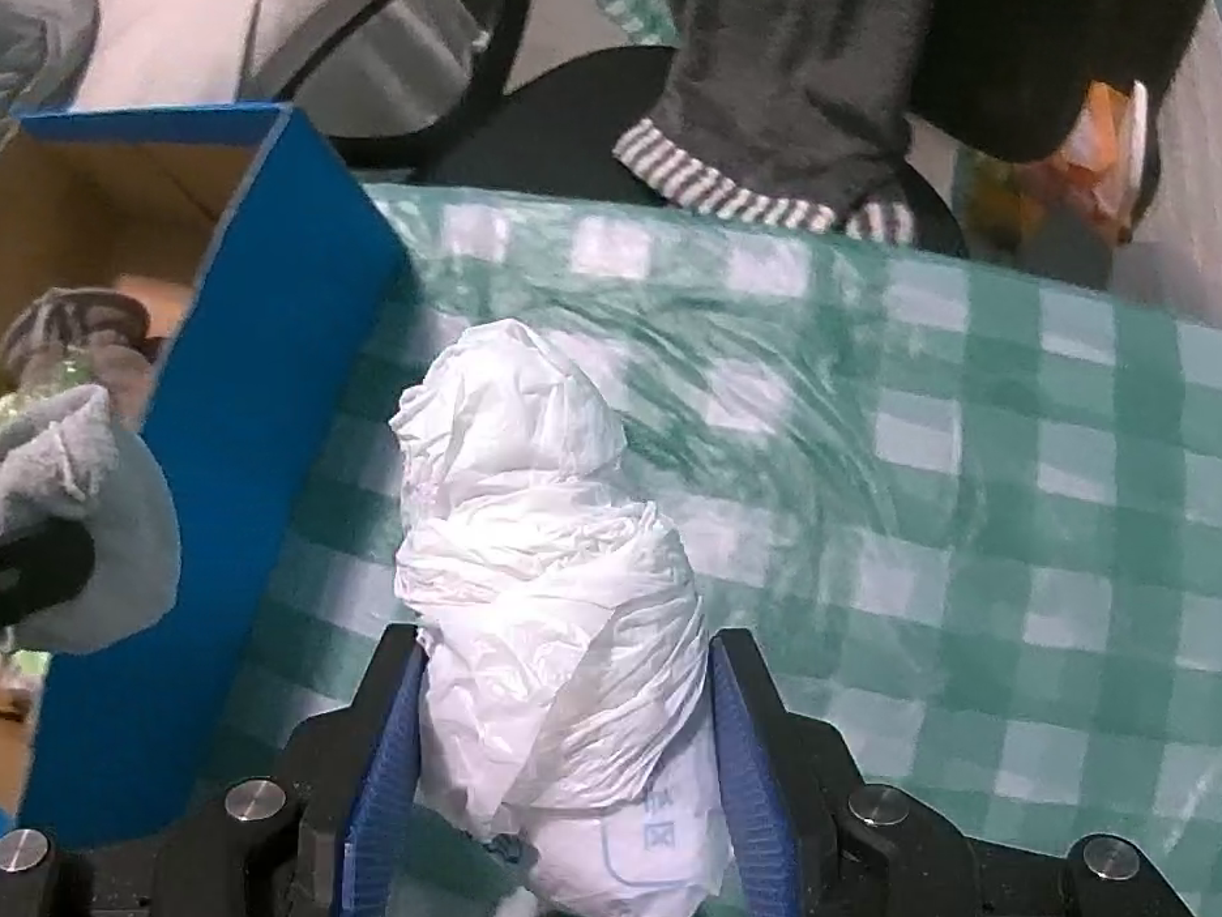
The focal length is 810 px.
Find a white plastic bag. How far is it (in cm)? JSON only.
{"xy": [552, 593], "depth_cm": 10.1}
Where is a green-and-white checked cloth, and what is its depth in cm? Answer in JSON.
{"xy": [1090, 563], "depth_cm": 25.8}
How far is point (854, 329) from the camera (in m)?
0.31
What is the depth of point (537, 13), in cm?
139.1
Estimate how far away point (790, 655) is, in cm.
27.7
